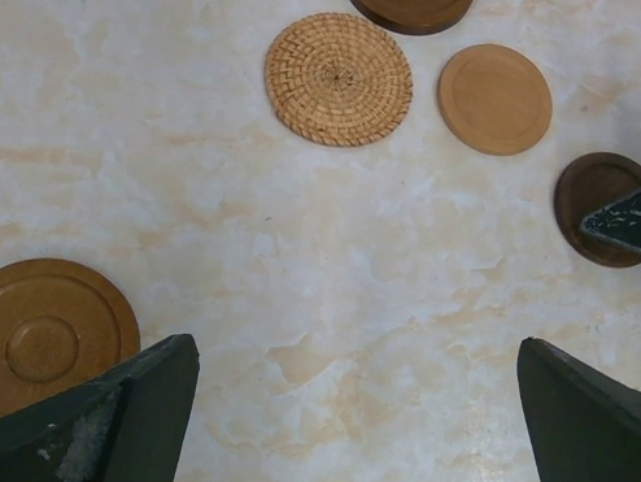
The tan coaster @ column 495, row 91 is fixed in place; which horizontal direction should the ringed brown coaster @ column 39, row 329 be shifted to reach it?
1) left
2) right
Answer:
2
gripper left or right of the dark brown coaster @ column 414, row 0?
1) left
2) right
Answer:
1
Please state whether the tan coaster @ column 495, row 91 is down or up from the dark brown coaster @ column 414, row 0 in the image frame.
1) down
2) up
Answer:
1
For the dark brown coaster @ column 414, row 0 to reach the ringed brown coaster @ column 39, row 329, which vertical direction in the image does it need to move?
1) down
2) up
Answer:
1
Moving the gripper 13 cm ahead, are its fingertips carried past the tan coaster @ column 495, row 91?
1) No
2) Yes
Answer:
1
